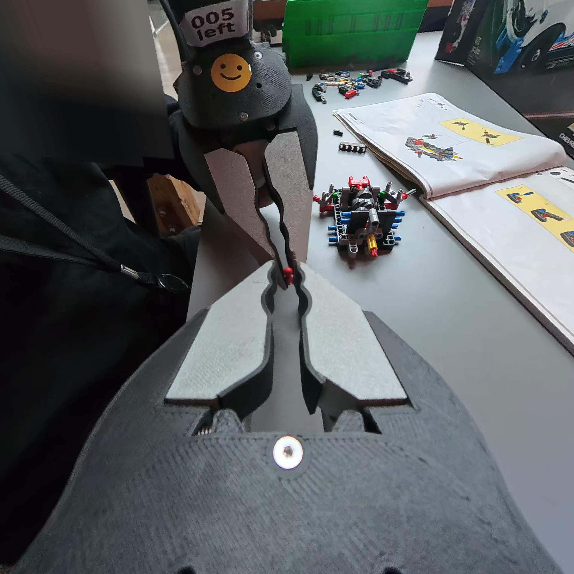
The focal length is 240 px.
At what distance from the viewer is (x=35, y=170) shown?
186 mm

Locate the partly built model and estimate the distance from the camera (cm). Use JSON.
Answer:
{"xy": [363, 217], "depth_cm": 22.0}

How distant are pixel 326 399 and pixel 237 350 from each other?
3.1 cm

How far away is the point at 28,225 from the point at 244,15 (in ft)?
0.635

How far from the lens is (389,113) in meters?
0.405

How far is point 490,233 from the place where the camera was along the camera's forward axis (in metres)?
0.241

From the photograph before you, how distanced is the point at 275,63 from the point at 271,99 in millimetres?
24

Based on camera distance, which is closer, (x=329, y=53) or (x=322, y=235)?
(x=322, y=235)

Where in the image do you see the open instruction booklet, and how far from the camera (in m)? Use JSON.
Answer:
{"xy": [465, 174], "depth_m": 0.281}

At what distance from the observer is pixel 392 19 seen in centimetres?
48.6

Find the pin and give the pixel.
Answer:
[288, 275]

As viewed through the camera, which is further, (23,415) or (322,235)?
(322,235)

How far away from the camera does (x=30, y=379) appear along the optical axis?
16.1 cm

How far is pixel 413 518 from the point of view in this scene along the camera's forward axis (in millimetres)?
41

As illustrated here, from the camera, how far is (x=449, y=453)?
53 millimetres

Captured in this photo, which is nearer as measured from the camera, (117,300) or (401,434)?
(401,434)

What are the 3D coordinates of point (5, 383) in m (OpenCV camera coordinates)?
(-0.177, 0.061, 0.151)

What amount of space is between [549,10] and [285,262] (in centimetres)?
53.3

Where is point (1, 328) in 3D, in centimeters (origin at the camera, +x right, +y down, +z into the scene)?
(-17.9, 2.6, 15.1)

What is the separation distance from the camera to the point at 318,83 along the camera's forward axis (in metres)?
0.483
